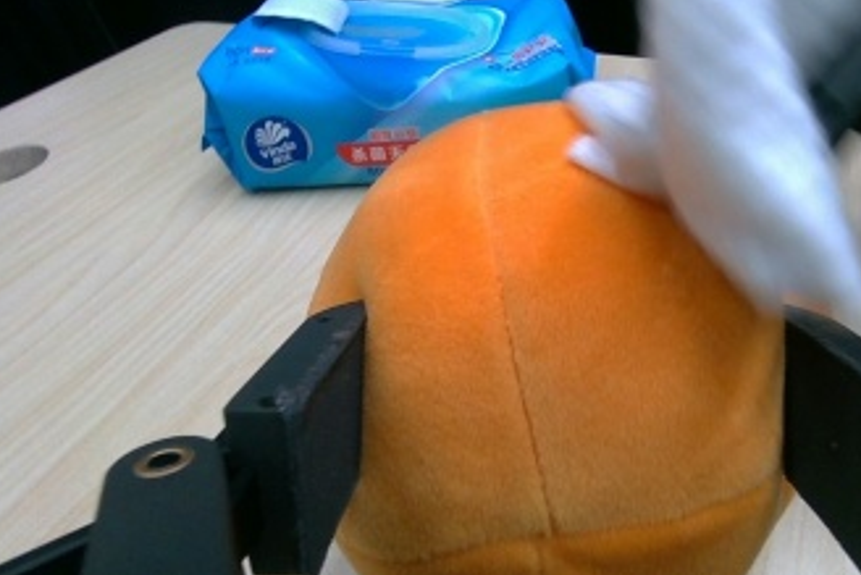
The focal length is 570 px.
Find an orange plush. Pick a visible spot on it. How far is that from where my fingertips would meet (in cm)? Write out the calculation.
Where the fingertips would meet: at (563, 337), depth ~ 11.4 cm
Orange plush: at (570, 489), depth ~ 7.6 cm
Ahead = object depth - fingertip depth = 7.6 - 11.4 = -3.8 cm
Right of the fingertips ~ -0.2 cm
Down from the fingertips ~ 1.8 cm
Straight-line distance = sqrt(ahead**2 + right**2 + down**2) = sqrt((-3.8)**2 + (-0.2)**2 + 1.8**2) = 4.2 cm
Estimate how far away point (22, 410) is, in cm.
21.8
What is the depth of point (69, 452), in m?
0.204
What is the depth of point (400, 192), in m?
0.090
